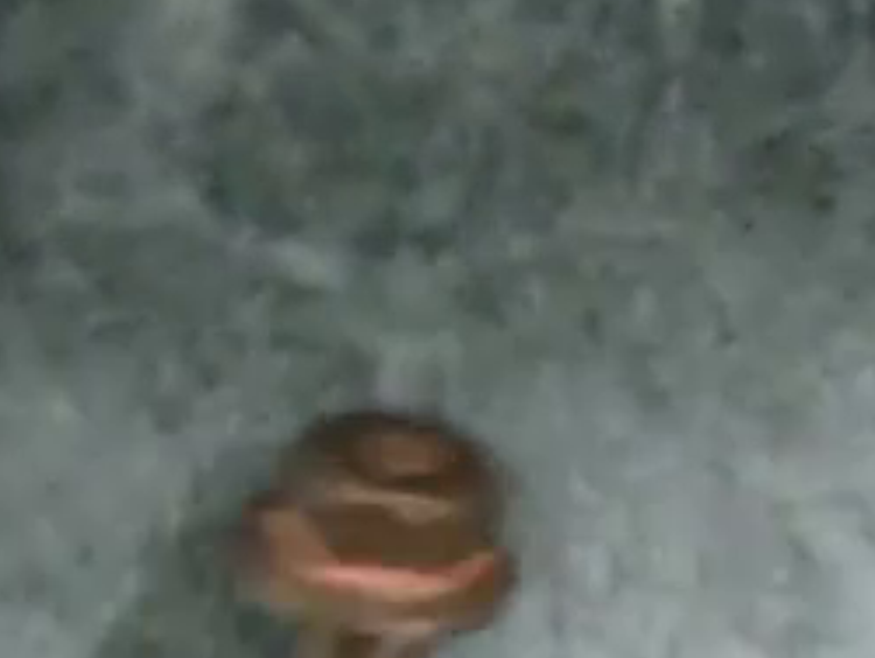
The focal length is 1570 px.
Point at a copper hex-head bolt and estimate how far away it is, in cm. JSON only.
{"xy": [372, 537], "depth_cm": 11.2}
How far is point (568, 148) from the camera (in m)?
0.11
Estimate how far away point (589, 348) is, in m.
0.11
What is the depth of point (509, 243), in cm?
11.0
